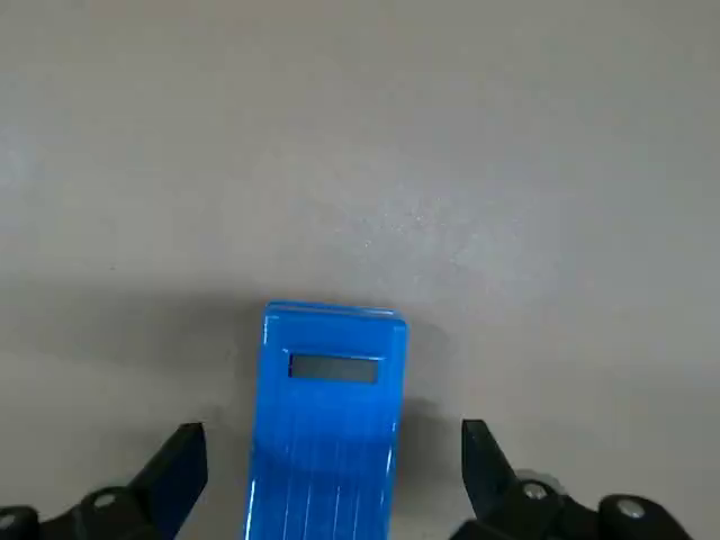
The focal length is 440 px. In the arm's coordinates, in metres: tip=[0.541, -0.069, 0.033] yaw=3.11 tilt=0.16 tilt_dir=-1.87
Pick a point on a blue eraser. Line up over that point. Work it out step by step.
Blue eraser: pixel (327, 417)
Spot straight below the gripper: (337, 424)
Error right in the picture ≈ -0.003 m
Error up in the picture ≈ 0.004 m
Picture right, in the arm's axes = (cos(yaw), sin(yaw)) = (cos(3.11), sin(3.11)) = (-1.000, 0.032)
Picture up, in the arm's axes = (-sin(yaw), cos(yaw)) = (-0.032, -1.000)
Move = error right × picture right + error up × picture up = -0.003 × (-1.000, 0.032) + 0.004 × (-0.032, -1.000) = (0.003, -0.004) m
New position = tip + move = (0.541, -0.069) + (0.003, -0.004) = (0.544, -0.073) m
Distance to move = √(0.003² + (-0.004)²) = 0.005 m
Lined up before moving (within 0.02 m)? 0.005 < 0.02, so yes
